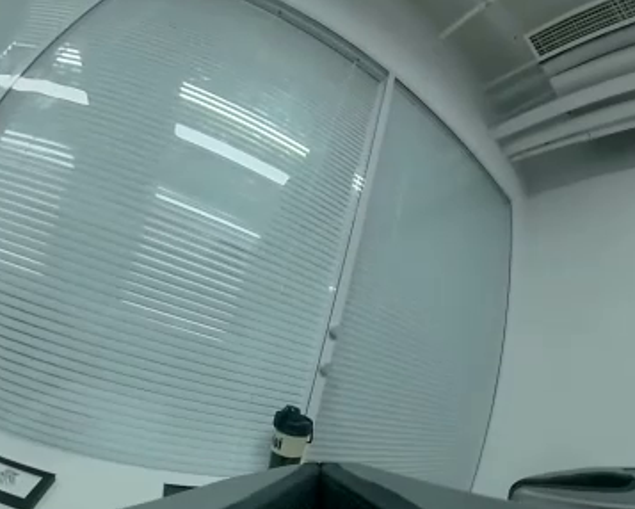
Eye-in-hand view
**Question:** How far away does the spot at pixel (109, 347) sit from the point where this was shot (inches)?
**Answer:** About 18.7 inches.

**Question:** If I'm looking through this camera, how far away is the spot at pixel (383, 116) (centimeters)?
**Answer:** The depth is 114.3 centimeters.

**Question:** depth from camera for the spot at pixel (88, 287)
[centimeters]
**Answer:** Its depth is about 49.1 centimeters.

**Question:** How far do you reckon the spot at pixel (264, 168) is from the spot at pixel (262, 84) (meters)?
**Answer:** Straight line: 0.345 meters.

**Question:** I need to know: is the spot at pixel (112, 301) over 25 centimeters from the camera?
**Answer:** Yes

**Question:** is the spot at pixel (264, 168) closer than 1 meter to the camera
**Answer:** Yes

